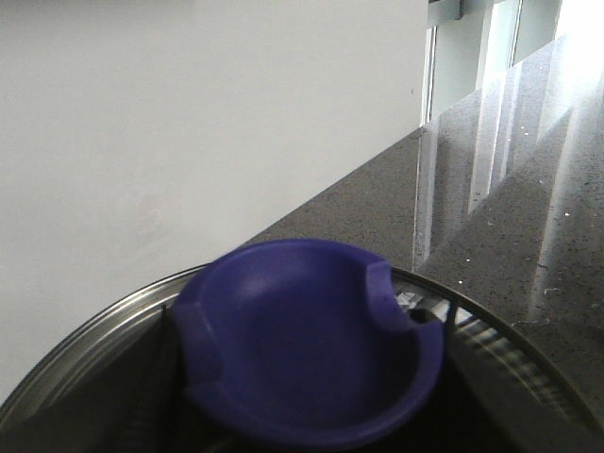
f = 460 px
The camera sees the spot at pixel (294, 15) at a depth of 0.461 m.
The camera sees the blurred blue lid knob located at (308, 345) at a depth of 0.110 m.
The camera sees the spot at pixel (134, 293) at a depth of 0.179 m.
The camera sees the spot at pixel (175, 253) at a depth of 0.430 m.
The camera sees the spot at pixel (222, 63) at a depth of 0.409 m.
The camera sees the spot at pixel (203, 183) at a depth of 0.432 m.
